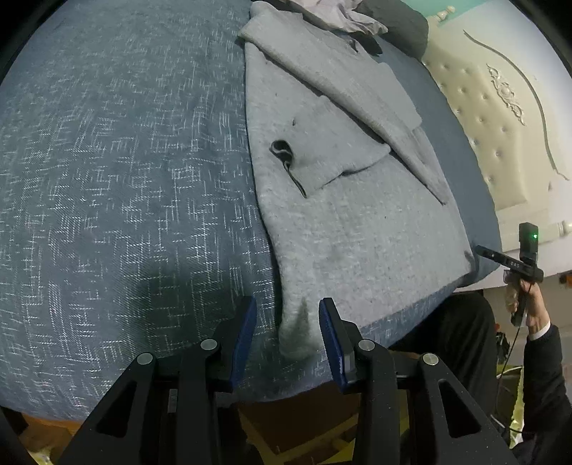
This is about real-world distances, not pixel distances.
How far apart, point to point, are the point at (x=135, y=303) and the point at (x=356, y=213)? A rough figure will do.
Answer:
Straight line: 21 cm.
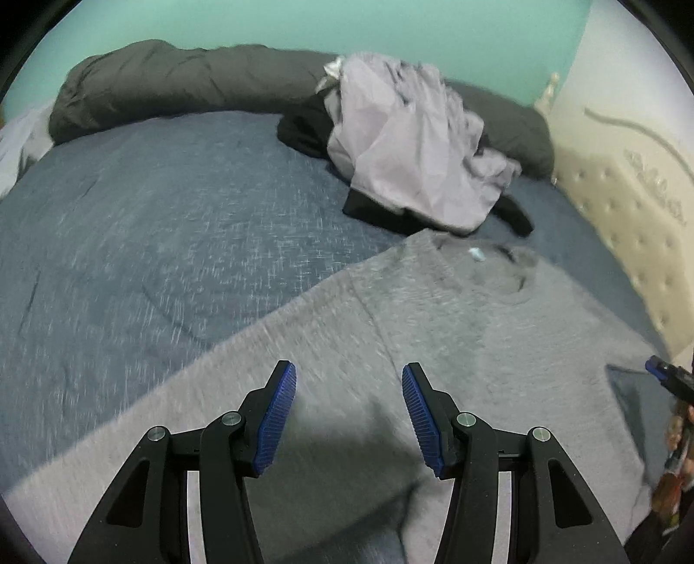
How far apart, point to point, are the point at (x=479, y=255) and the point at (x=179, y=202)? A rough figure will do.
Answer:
Straight line: 43 cm.
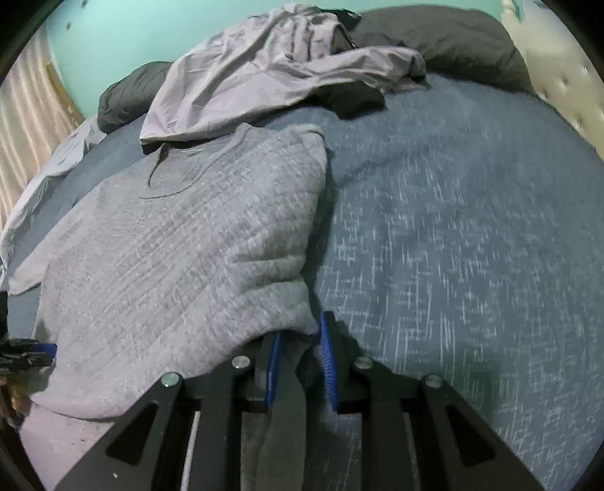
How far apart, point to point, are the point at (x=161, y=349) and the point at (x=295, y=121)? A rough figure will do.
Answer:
Straight line: 33 cm.
